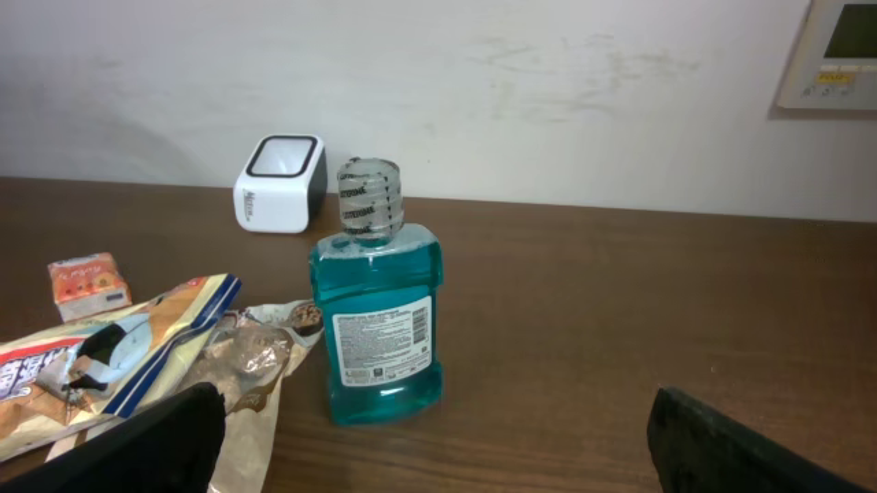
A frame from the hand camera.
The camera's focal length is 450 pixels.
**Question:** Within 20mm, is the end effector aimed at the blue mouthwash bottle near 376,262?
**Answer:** no

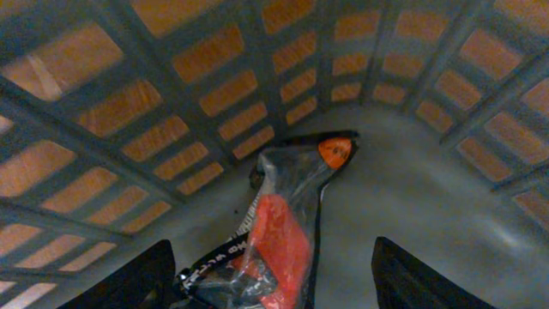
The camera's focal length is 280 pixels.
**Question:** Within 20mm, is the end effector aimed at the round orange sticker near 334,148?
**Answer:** no

